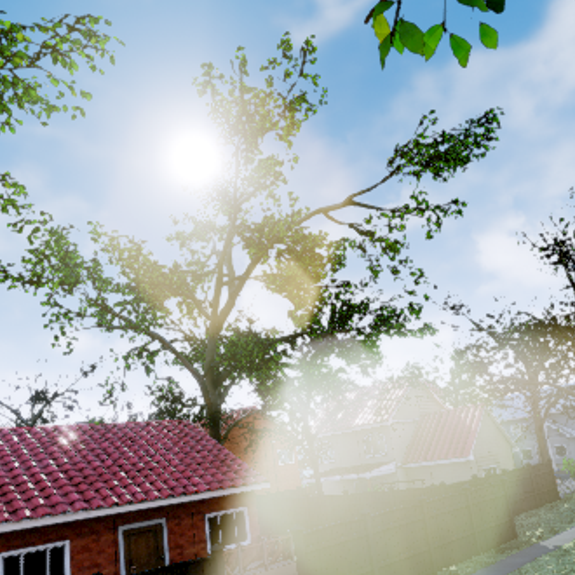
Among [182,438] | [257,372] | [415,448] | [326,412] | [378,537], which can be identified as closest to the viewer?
[378,537]

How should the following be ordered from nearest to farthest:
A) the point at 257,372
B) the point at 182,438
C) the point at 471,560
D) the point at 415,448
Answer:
the point at 471,560
the point at 182,438
the point at 257,372
the point at 415,448

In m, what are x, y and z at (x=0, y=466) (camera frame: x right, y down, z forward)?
(-9.44, 6.00, 18.24)

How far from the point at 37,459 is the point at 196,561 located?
9395mm

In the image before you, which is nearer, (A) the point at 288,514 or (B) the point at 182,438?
(B) the point at 182,438

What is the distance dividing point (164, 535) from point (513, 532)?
46.7ft

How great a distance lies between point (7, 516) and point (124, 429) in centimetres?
819

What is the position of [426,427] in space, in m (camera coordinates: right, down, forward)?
(10.05, 10.32, 39.20)

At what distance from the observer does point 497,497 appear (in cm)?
2228

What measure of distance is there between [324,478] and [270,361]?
1372 centimetres

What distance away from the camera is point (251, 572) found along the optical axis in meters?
18.7

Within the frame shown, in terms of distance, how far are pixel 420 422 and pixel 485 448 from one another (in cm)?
524

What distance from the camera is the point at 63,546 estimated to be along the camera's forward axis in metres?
16.6

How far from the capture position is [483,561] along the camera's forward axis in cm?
1923

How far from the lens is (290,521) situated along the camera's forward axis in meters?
31.8

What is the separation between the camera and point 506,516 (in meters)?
22.3

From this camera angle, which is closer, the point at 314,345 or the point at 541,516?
the point at 541,516

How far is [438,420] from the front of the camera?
128 feet

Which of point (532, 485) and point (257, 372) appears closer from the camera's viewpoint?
point (257, 372)

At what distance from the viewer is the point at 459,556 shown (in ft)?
63.4

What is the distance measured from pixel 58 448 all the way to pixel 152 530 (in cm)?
488

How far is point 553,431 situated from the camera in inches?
2429

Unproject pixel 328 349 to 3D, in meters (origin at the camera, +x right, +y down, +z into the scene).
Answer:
(2.54, 3.95, 33.60)
